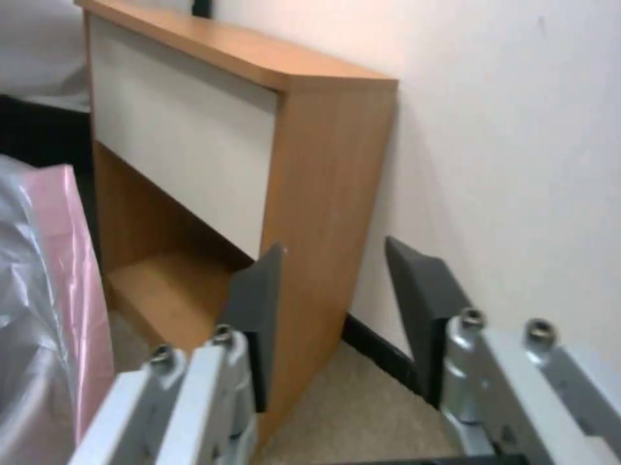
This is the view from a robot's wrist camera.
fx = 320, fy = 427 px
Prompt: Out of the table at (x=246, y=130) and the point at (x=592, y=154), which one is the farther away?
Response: the point at (x=592, y=154)

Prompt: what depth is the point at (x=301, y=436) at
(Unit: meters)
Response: roughly 0.564m

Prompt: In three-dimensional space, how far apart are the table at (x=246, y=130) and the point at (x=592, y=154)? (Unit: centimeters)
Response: roughly 47.5cm

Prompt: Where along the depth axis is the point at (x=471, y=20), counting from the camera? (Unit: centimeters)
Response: roughly 48.0cm

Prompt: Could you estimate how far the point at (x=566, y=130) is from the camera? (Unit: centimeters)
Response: roughly 44.5cm

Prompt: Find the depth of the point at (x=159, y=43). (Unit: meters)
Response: roughly 0.380m

